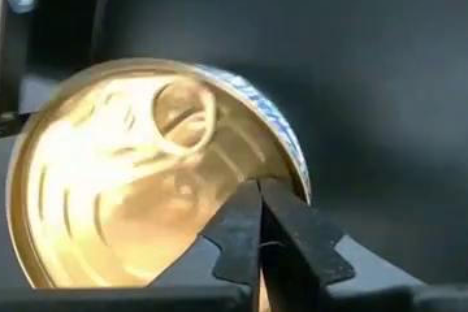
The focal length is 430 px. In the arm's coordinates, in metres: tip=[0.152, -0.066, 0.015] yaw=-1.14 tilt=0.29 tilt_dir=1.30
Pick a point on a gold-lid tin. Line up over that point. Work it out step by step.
Gold-lid tin: at (148, 172)
Going straight down, the gripper lands at: (275, 173)
Gap right in the image: about -0.031 m
Gap up in the image: about 0.007 m
Image right, in the arm's axes = (cos(yaw), sin(yaw)) = (cos(-1.14), sin(-1.14)) = (0.418, -0.909)
Image up, in the arm's axes = (-sin(yaw), cos(yaw)) = (0.909, 0.418)
Move = gap right * image right + gap up * image up = -0.031 * (0.418, -0.909) + 0.007 * (0.909, 0.418) = (-0.007, 0.031) m
New position = tip + move = (0.152, -0.066) + (-0.007, 0.031) = (0.145, -0.035) m
Length of the move = sqrt((-0.007)^2 + 0.031^2) = 0.032 m
Lined up to begin with (within 0.02 m)? 0.032 >= 0.02, so no
